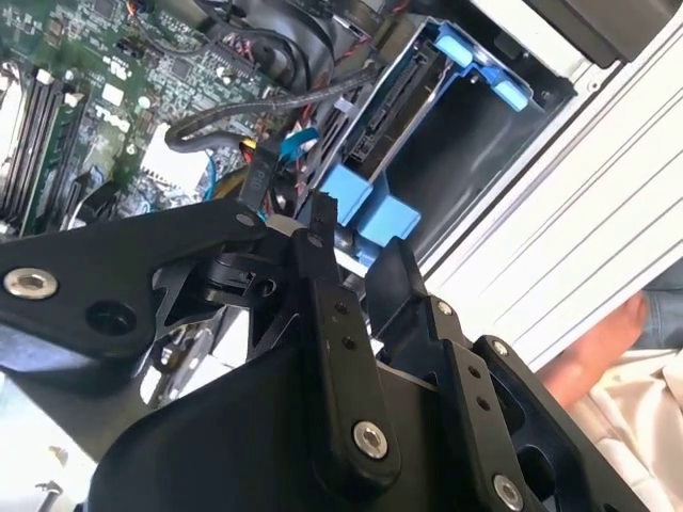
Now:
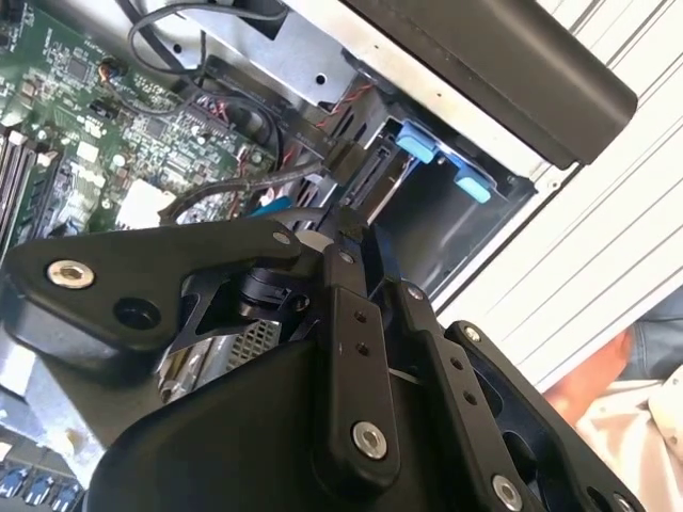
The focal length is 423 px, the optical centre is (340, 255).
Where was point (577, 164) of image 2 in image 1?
[619, 63]
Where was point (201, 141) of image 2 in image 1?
[226, 81]
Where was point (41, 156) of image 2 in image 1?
[68, 96]
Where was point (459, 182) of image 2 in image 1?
[496, 88]
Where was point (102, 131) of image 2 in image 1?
[128, 73]
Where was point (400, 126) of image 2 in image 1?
[439, 29]
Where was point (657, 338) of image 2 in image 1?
[672, 308]
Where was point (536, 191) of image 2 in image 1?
[575, 93]
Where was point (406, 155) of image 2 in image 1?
[443, 61]
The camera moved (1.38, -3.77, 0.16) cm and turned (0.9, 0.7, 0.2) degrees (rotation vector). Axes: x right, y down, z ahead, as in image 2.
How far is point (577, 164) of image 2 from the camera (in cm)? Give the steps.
In image 1: (619, 63)
Lens distortion: small
Corrected for the turn = (619, 63) rotated by (-0.9, -0.7, -0.2) degrees = (609, 71)
Shift in y = 71 - 164 = -93 px
Pixels from centre = 71 - 255 = -184 px
Depth = (focal length · move down - pixels from centre · move ahead) / shift = (423 · (-3.77) - (-184) · 0.16) / (-93) = (-1594.71 - (-29.44)) / (-93) = -1565.27 / (-93) = 16.8 cm
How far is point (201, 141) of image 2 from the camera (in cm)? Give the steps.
In image 1: (226, 81)
Lens distortion: small
Corrected for the turn = (226, 81) rotated by (-0.9, -0.7, -0.2) degrees = (221, 89)
Shift in y = 89 - 141 = -52 px
Pixels from centre = 89 - 255 = -166 px
Depth = (focal length · move down - pixels from centre · move ahead) / shift = (423 · (-3.77) - (-166) · 0.16) / (-52) = (-1594.71 - (-26.56)) / (-52) = -1568.15 / (-52) = 30.2 cm
